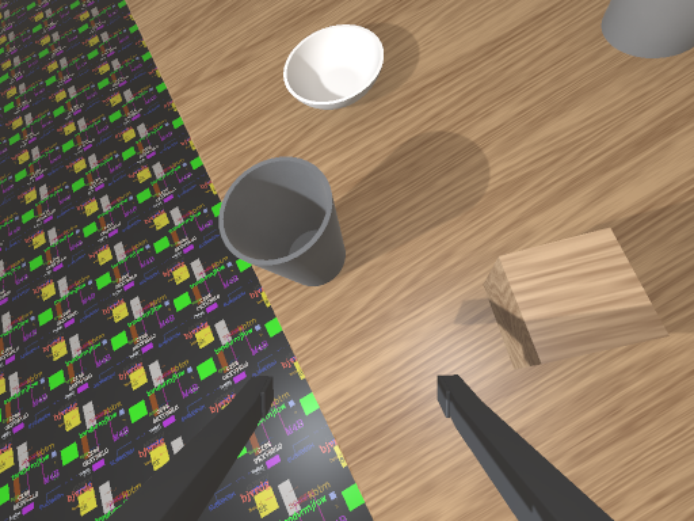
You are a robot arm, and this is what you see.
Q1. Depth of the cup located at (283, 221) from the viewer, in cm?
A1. 26.1cm

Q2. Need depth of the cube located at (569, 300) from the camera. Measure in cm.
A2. 17.6cm

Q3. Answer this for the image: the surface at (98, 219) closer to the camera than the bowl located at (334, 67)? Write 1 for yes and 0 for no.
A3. 0

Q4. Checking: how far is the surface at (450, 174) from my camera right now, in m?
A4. 0.277m

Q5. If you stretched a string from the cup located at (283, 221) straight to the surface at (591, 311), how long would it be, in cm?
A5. 19.7cm

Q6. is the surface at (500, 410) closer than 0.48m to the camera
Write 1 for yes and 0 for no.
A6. 1

